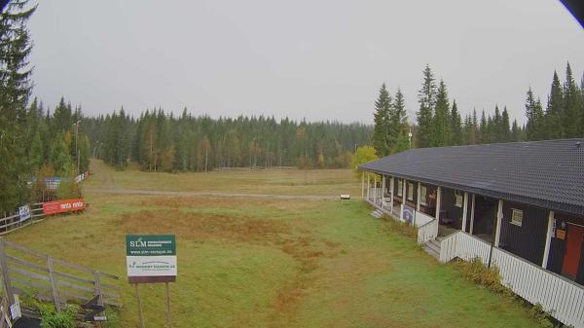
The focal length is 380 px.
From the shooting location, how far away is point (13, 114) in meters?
24.0

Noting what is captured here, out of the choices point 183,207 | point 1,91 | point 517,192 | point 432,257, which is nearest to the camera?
point 517,192

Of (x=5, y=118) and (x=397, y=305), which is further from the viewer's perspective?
(x=5, y=118)

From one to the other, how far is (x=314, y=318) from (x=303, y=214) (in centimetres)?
2155

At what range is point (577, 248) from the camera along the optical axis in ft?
41.9

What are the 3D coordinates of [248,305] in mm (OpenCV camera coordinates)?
(-1660, 5410, 14406)

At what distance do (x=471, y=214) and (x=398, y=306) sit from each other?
29.2 ft

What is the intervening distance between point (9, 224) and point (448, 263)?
26.4 metres

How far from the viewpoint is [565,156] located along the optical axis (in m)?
16.5

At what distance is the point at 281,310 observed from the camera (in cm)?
1410

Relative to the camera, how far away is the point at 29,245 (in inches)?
797

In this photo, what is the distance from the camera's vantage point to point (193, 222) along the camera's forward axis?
29.7m

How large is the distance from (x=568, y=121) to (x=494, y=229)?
62.3 meters

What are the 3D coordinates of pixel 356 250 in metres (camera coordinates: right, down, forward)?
(3.72, 4.98, 21.61)

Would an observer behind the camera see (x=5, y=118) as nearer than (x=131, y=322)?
No

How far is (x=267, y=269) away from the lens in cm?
1842

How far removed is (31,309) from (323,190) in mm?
53198

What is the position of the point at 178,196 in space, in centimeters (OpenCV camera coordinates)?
(-1486, 421, 4925)

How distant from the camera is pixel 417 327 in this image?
38.0 feet

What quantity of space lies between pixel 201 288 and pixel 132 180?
212ft

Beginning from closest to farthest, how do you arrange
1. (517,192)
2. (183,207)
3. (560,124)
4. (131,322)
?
1. (131,322)
2. (517,192)
3. (183,207)
4. (560,124)

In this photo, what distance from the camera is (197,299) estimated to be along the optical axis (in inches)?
554

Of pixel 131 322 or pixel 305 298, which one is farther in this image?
pixel 305 298
